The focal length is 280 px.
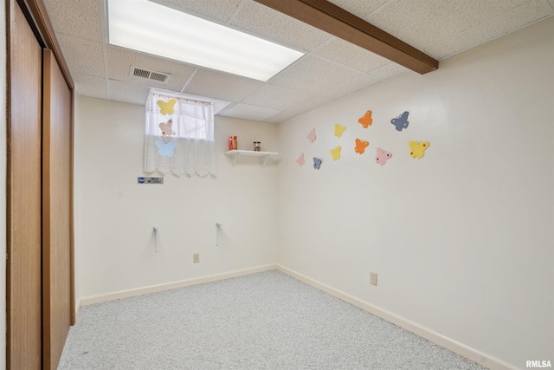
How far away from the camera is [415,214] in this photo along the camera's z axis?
241 cm

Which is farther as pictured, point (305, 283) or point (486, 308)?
point (305, 283)

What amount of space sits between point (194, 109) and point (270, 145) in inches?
49.4

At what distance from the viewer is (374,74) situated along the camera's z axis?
2.53 meters

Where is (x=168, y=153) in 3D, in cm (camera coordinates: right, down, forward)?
(-133, -38, 342)

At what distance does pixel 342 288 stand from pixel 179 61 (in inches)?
109

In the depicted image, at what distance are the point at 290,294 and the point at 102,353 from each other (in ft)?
6.12

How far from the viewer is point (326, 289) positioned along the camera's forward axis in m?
3.31

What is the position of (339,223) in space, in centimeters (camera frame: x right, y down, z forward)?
(71, 43, 317)

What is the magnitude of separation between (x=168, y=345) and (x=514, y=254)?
8.47ft

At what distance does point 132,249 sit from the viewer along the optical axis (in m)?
3.24

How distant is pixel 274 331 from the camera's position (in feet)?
7.93

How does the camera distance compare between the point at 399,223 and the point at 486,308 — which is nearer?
the point at 486,308

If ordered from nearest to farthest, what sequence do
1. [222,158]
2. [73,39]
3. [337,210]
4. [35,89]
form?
[35,89] → [73,39] → [337,210] → [222,158]

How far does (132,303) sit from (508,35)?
3.99 metres

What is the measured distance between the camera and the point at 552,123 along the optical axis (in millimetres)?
1675

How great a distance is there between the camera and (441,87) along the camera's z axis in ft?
7.36

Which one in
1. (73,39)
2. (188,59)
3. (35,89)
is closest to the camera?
(35,89)

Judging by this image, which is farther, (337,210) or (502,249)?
(337,210)

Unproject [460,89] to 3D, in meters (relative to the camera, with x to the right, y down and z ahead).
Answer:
(1.39, -0.72, 2.12)

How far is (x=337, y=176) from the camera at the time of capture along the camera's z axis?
3.20 m

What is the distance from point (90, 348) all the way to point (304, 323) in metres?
1.73

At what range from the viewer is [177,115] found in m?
3.39
